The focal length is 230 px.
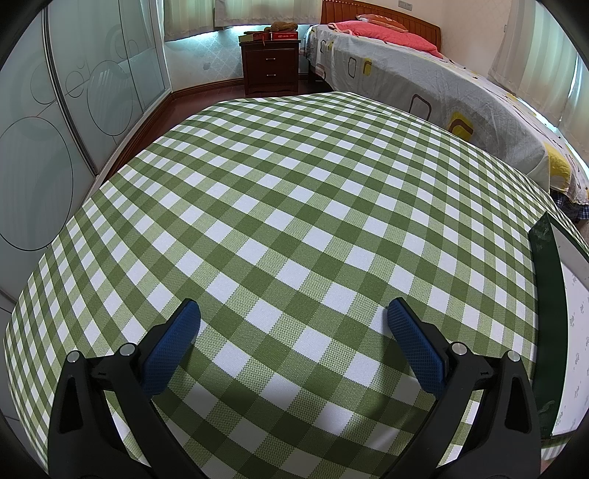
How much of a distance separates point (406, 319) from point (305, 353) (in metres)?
0.050

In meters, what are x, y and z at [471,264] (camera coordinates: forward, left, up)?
(0.127, -0.128, -0.019)

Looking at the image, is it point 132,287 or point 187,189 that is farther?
point 187,189

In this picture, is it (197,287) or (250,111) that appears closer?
(197,287)

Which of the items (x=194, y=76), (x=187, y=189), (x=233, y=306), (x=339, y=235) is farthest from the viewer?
(x=194, y=76)

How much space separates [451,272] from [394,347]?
0.221 feet

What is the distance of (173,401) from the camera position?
80 mm

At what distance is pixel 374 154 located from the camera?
0.647 feet

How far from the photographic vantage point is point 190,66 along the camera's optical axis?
1500 millimetres

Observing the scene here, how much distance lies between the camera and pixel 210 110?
255 millimetres

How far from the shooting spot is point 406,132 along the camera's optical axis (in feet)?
0.755

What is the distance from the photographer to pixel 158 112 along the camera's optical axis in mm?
1424

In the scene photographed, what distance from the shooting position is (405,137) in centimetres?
22.3

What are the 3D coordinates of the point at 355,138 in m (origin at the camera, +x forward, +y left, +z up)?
(0.213, -0.062, 0.102)

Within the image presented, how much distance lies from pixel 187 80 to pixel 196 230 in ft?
7.586

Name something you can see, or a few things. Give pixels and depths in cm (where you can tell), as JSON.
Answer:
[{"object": "white patterned lid", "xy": [545, 279]}, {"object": "green-and-white checked cloth", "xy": [295, 206], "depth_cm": 15.5}]

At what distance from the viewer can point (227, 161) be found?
187mm

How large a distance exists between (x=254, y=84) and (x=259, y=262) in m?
1.911
